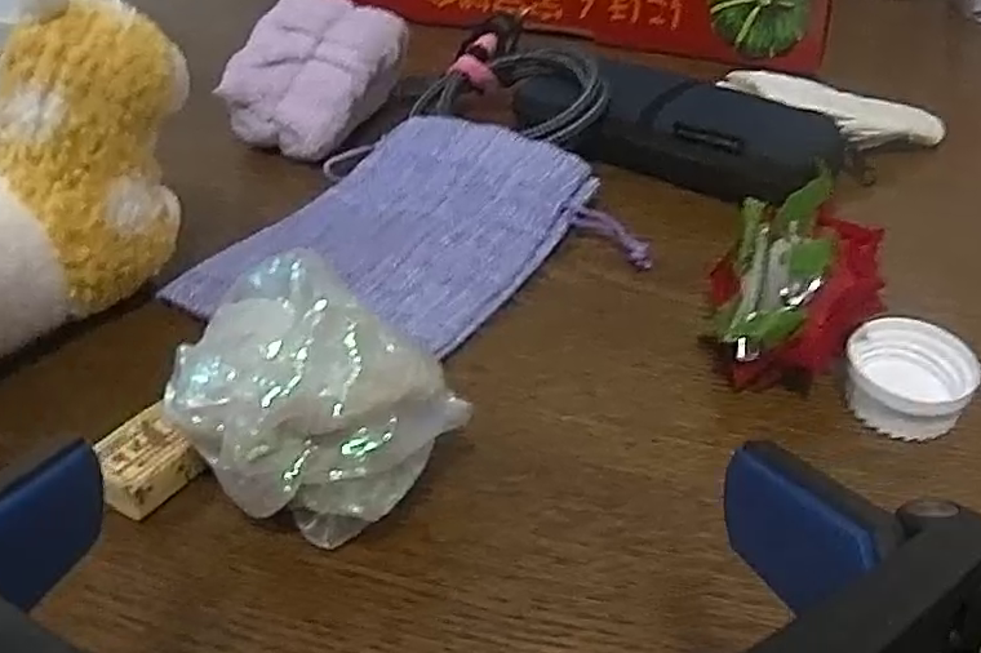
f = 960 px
Is the block at (147, 460) closer to the image's right edge than to its left edge? Answer in JSON.
=> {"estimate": "no"}
Which side of the plush toy, left or right in the camera view, faces away from the white cap at (913, 372)? Answer in JSON.
=> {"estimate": "left"}
A hand reaching in from which edge of the photo is less likely to knock the wrapper, left or right? Answer in JSON.
=> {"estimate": "right"}
If you cut the picture in two and binned the half with the wrapper, which half, right or left, did you bin? Answer in JSON.
=> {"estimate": "left"}
